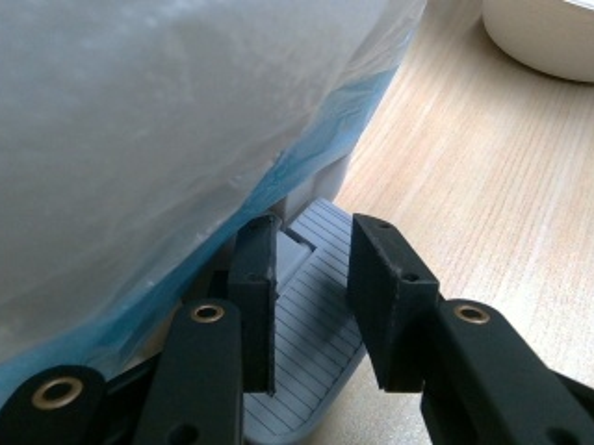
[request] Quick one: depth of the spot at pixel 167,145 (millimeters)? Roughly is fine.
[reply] 49 millimetres
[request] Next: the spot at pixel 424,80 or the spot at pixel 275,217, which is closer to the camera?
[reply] the spot at pixel 275,217
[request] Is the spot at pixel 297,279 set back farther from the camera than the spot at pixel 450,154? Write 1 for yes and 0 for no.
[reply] 0
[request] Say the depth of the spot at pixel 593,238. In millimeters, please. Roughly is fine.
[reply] 143 millimetres
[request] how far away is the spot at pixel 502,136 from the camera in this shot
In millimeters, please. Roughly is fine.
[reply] 173 millimetres
